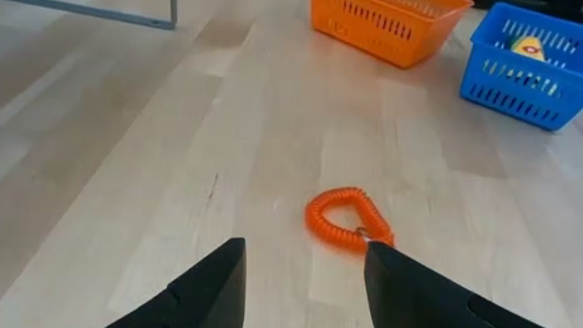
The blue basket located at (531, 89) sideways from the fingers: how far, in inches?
8.5 in to the right

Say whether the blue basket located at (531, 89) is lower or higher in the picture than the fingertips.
higher

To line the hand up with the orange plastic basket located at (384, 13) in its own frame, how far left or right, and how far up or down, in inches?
4.3 in to the right; 3.1 in up

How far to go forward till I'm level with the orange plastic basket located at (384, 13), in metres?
0.341 m

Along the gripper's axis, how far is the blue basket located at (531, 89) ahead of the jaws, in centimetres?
25.3 cm

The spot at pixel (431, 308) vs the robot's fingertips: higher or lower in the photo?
lower

